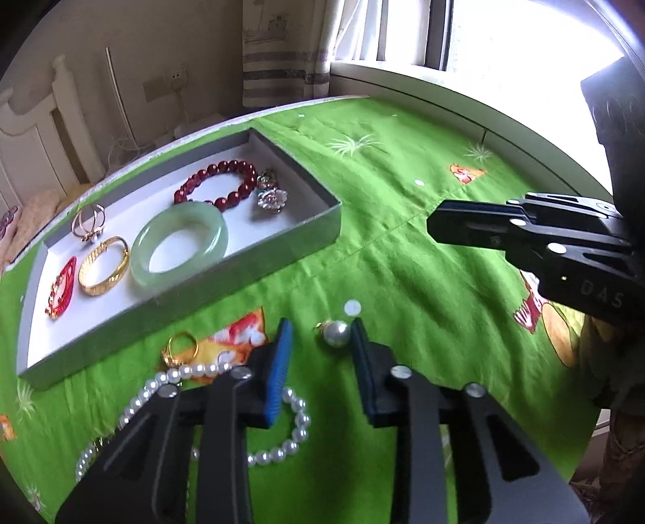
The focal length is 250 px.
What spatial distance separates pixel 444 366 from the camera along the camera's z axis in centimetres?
11.5

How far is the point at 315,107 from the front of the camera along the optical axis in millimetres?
362

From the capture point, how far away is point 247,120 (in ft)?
1.099

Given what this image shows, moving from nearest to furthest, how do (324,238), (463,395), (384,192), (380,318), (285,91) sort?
1. (463,395)
2. (380,318)
3. (324,238)
4. (384,192)
5. (285,91)

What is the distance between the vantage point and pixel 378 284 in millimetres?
148

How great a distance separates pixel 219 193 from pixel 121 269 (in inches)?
4.34

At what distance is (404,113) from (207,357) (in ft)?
1.458

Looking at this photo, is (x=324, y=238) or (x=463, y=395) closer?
(x=463, y=395)

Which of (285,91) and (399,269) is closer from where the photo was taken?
(399,269)

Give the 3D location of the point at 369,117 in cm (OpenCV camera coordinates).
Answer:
(7.2, -22.5, 32.7)

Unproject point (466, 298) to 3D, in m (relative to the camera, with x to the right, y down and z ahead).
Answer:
(0.093, 0.021, 0.140)

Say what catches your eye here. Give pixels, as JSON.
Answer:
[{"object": "gold ring", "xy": [182, 349]}]

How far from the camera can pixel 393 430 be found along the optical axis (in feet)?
0.317

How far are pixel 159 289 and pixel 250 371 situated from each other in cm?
9.1

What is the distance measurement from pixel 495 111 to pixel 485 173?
136 mm

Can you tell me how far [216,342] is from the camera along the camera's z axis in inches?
4.93

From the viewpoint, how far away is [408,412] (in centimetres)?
6.0

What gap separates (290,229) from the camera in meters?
0.134
